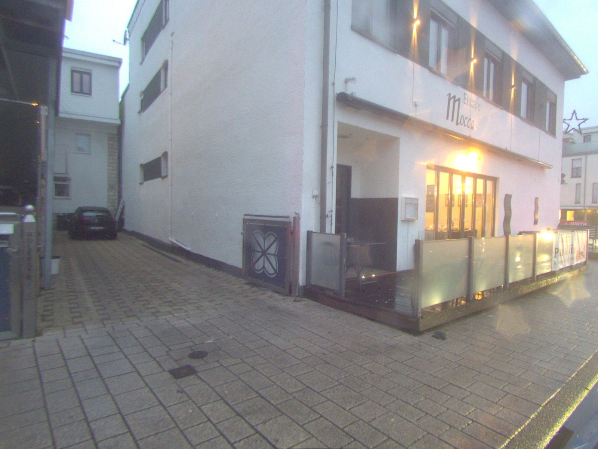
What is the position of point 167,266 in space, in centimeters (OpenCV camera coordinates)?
(-339, 104, 980)

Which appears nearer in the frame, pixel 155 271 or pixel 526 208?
pixel 155 271

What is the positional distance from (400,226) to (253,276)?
325cm

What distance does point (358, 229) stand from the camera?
859 cm

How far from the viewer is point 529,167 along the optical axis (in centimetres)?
1277

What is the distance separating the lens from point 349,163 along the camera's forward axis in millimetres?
8283

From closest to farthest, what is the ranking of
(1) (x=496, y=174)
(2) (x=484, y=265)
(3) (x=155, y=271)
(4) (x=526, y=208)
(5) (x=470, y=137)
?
(2) (x=484, y=265)
(3) (x=155, y=271)
(5) (x=470, y=137)
(1) (x=496, y=174)
(4) (x=526, y=208)

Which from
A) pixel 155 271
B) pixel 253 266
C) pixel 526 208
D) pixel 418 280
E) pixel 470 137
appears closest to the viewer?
pixel 253 266

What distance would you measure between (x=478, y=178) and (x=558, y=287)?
559 centimetres

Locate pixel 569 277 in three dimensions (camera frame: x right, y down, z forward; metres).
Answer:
(6.46, 1.22, 8.55)

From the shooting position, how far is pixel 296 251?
606cm

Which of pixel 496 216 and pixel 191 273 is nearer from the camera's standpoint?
pixel 191 273

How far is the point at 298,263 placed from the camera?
6067mm

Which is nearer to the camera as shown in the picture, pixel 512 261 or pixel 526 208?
pixel 512 261

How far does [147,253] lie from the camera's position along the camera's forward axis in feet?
41.8

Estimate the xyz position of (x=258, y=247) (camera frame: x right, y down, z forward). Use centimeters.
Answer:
(-79, 44, 741)

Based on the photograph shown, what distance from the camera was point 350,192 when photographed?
27.5 feet

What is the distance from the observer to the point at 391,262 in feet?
26.0

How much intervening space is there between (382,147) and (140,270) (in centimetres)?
619

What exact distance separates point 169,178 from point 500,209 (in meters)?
10.9

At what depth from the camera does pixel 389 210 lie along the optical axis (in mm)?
7982

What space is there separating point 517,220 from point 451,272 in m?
9.00

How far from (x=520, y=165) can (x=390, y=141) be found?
6868 millimetres
